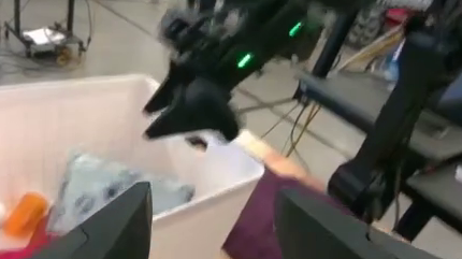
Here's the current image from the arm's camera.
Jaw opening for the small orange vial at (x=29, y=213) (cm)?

4.4

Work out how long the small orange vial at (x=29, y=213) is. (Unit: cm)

7.1

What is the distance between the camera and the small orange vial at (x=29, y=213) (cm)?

53.0

